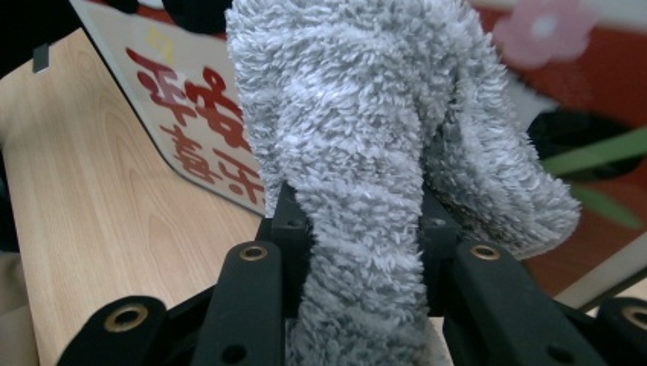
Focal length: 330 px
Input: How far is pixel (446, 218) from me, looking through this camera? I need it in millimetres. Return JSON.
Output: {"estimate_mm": 78}
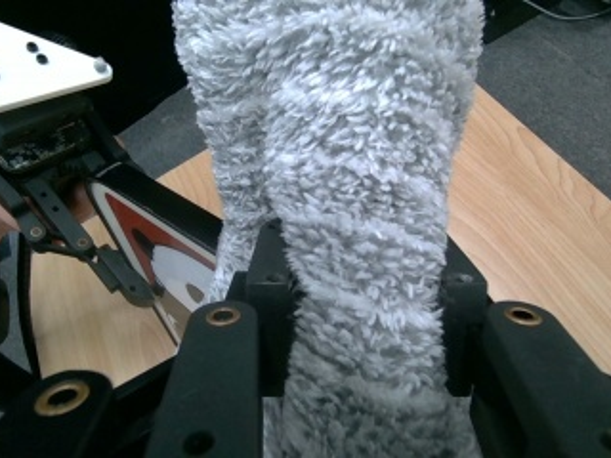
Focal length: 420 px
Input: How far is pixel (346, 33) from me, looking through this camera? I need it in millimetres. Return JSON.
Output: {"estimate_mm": 74}
